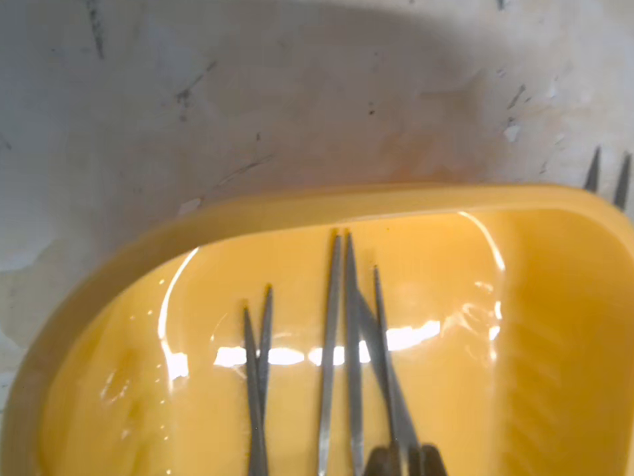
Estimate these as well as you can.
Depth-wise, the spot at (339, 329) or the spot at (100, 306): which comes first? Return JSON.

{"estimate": "spot at (100, 306)"}

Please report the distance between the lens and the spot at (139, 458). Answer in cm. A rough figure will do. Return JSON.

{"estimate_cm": 16}

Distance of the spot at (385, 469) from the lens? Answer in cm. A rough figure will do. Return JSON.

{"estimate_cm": 8}

